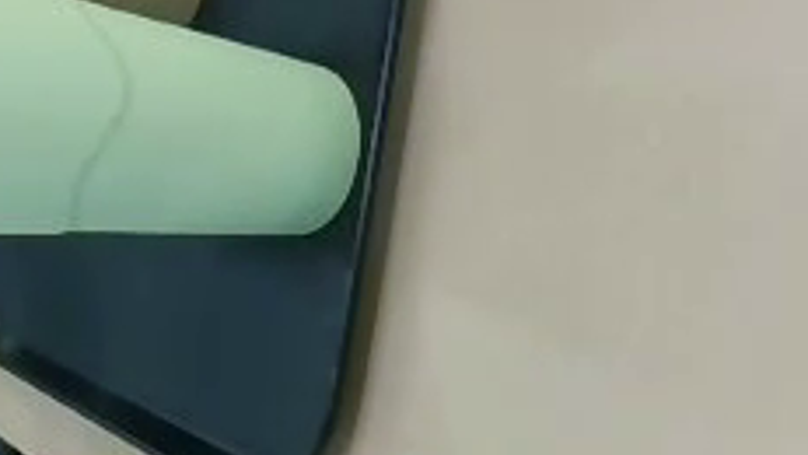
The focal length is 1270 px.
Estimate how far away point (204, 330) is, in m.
0.543
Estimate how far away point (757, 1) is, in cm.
32.8
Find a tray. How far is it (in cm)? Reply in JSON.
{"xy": [257, 341], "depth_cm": 51.1}
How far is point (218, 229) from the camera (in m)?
0.456
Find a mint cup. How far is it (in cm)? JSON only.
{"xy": [120, 148], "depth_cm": 39.8}
